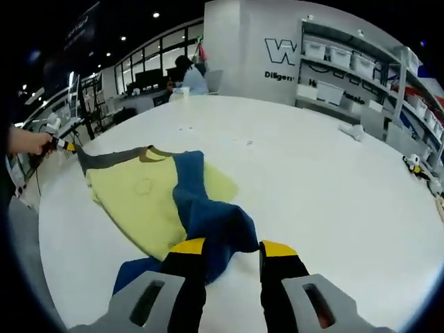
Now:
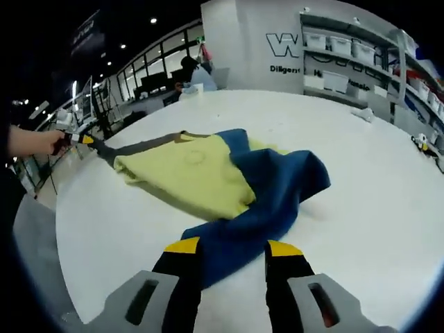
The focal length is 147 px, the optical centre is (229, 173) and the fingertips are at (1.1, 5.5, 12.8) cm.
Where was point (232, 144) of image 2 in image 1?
[182, 173]
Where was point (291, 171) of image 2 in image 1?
[215, 223]
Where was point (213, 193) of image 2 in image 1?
[149, 230]
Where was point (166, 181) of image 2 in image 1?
[115, 209]
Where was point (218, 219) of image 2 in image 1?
[152, 257]
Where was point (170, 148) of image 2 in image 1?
[127, 170]
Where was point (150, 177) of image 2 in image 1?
[104, 201]
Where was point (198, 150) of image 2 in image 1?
[149, 177]
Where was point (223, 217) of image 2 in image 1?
[154, 257]
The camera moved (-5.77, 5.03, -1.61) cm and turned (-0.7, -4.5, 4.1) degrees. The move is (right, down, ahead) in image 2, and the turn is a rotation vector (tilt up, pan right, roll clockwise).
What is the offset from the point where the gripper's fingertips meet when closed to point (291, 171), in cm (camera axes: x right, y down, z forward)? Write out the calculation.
In image 1: (215, 223)
Lens distortion: small
Corrected for the turn = (215, 223) rotated by (0.7, 4.5, -4.1) degrees = (230, 221)
Disparity in x = 230 - 291 = -61 px
Pixels from centre = 230 - 229 = 1 px
Depth = (focal length * move right - pixels from centre * move ahead) / disparity = (147 * (-5.77) - 1 * (-1.61)) / (-61) = (-848.19 - (-1.61)) / (-61) = -846.58 / (-61) = 13.9 cm
Right of the camera: about 6.2 cm
Down from the camera: about -0.3 cm
From the fingertips = (right, down, depth) - fingertips = (6.2, -0.3, 13.9) - (1.1, 5.5, 12.8) = (5.1, -5.8, 1.1) cm
Between the fingers? no
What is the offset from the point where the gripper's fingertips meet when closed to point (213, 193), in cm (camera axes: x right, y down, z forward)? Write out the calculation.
In image 1: (149, 230)
Lens distortion: too large to triangulate
Estimated depth: about 17.9 cm
Right of the camera = (x - centre x) * depth / focal length = (213 - 229) * 17.9 / 147 = -1.9 cm
Down from the camera = (y - centre y) * depth / focal length = (193 - 173) * 17.9 / 147 = 2.4 cm
From the fingertips = (right, down, depth) - fingertips = (-1.9, 2.4, 17.9) - (1.1, 5.5, 12.8) = (-3.0, -3.1, 5.1) cm
Between the fingers? no
